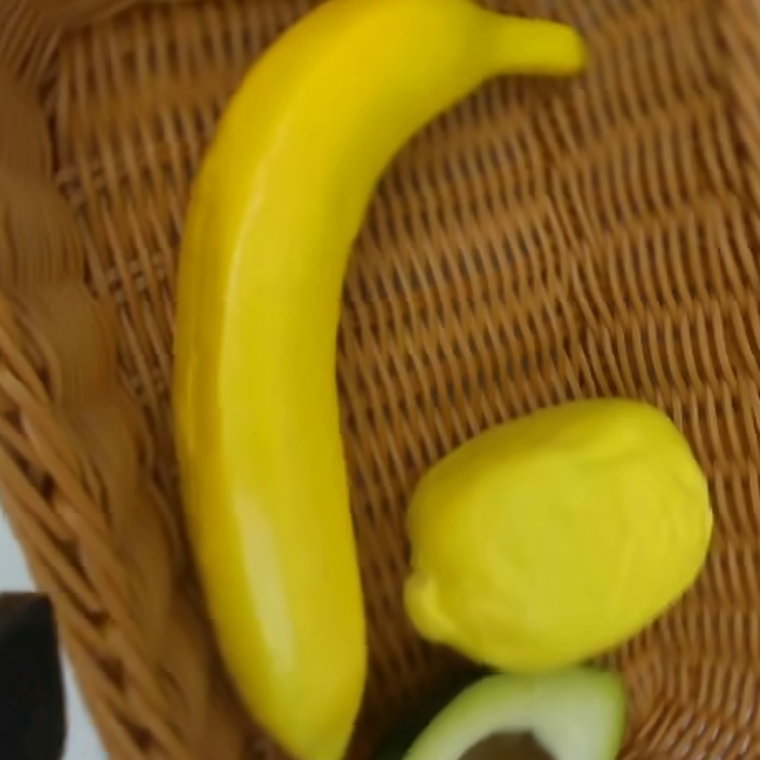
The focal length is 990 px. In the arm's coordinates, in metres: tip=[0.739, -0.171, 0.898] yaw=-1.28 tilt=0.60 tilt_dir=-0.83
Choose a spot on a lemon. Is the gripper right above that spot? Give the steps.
Lemon: pixel (558, 529)
Going straight down, the gripper lands at: (188, 476)
Error right in the image ≈ 0.074 m
Error up in the image ≈ -0.016 m
Image right, in the arm's axes = (cos(yaw), sin(yaw)) = (cos(-1.28), sin(-1.28)) = (0.287, -0.958)
Image up, in the arm's axes = (-sin(yaw), cos(yaw)) = (0.958, 0.287)
Move = error right · image right + error up · image up = 0.074 · (0.287, -0.958) + (-0.016) · (0.958, 0.287) = (0.006, -0.075) m
Goal = tip + move = (0.739, -0.171) + (0.006, -0.075) = (0.745, -0.246) m
Distance to move = √(0.006² + (-0.075)²) = 0.075 m
Lined up (within 0.02 m)? 0.075 ≥ 0.02, so no
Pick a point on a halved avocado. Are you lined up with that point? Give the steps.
Halved avocado: pixel (555, 724)
Going straight down, the gripper lands at: (188, 476)
Error right in the image ≈ 0.088 m
Error up in the image ≈ -0.073 m
Image right, in the arm's axes = (cos(yaw), sin(yaw)) = (cos(-1.28), sin(-1.28)) = (0.287, -0.958)
Image up, in the arm's axes = (-sin(yaw), cos(yaw)) = (0.958, 0.287)
Move = error right · image right + error up · image up = 0.088 · (0.287, -0.958) + (-0.073) · (0.958, 0.287) = (-0.045, -0.105) m
Goal = tip + move = (0.739, -0.171) + (-0.045, -0.105) = (0.694, -0.276) m
Distance to move = √((-0.045)² + (-0.105)²) = 0.114 m
Lined up (within 0.02 m)? 0.114 ≥ 0.02, so no
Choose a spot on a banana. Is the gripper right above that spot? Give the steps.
Banana: pixel (313, 125)
Going straight down, the gripper lands at: (188, 476)
Error right in the image ≈ 0.029 m
Error up in the image ≈ 0.072 m
Image right, in the arm's axes = (cos(yaw), sin(yaw)) = (cos(-1.28), sin(-1.28)) = (0.287, -0.958)
Image up, in the arm's axes = (-sin(yaw), cos(yaw)) = (0.958, 0.287)
Move = error right · image right + error up · image up = 0.029 · (0.287, -0.958) + 0.072 · (0.958, 0.287) = (0.077, -0.007) m
Goal = tip + move = (0.739, -0.171) + (0.077, -0.007) = (0.816, -0.178) m
Distance to move = √(0.077² + (-0.007)²) = 0.077 m
Lined up (within 0.02 m)? 0.077 ≥ 0.02, so no
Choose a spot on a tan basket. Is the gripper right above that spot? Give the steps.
Tan basket: pixel (582, 239)
Going straight down, the gripper lands at: (188, 476)
Error right in the image ≈ 0.121 m
Error up in the image ≈ 0.047 m
Image right, in the arm's axes = (cos(yaw), sin(yaw)) = (cos(-1.28), sin(-1.28)) = (0.287, -0.958)
Image up, in the arm's axes = (-sin(yaw), cos(yaw)) = (0.958, 0.287)
Move = error right · image right + error up · image up = 0.121 · (0.287, -0.958) + 0.047 · (0.958, 0.287) = (0.080, -0.102) m
Goal = tip + move = (0.739, -0.171) + (0.080, -0.102) = (0.819, -0.273) m
Distance to move = √(0.080² + (-0.102)²) = 0.130 m
Lined up (within 0.02 m)? 0.130 ≥ 0.02, so no
